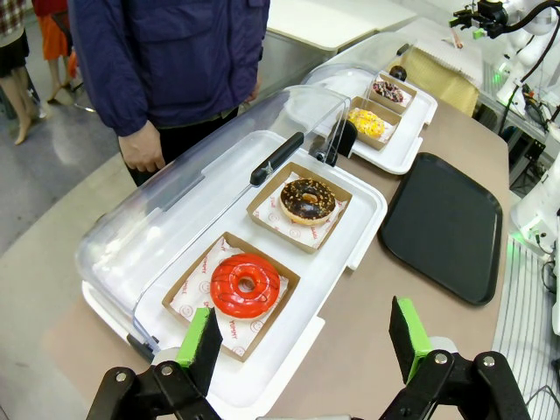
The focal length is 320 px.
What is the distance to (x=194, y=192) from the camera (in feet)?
1.733

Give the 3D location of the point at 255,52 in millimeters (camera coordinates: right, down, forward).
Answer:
(-55, -360, 639)

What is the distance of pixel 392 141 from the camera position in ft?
2.351

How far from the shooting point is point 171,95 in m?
0.602

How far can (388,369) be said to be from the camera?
39.9cm

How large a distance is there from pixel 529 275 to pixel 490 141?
44.1 centimetres

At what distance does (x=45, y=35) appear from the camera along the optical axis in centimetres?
166.3

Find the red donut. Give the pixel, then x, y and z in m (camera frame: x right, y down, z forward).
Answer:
(245,283), at (-0.047, 0.095, 0.428)

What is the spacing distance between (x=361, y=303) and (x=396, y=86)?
72.1 cm

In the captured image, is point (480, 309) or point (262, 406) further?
point (480, 309)

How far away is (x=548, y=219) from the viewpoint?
65.5cm

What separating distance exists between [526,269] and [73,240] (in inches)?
74.78

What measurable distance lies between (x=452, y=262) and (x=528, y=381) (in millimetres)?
395

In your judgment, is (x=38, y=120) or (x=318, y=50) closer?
(x=318, y=50)

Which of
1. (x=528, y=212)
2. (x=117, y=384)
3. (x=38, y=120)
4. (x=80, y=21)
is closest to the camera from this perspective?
(x=117, y=384)

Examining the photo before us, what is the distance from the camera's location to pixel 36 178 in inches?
62.79

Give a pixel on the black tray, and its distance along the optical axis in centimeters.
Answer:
(447, 224), 59.0 centimeters

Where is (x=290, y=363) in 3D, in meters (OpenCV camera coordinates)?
(0.013, 0.183, 0.362)

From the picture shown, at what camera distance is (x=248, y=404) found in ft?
1.114
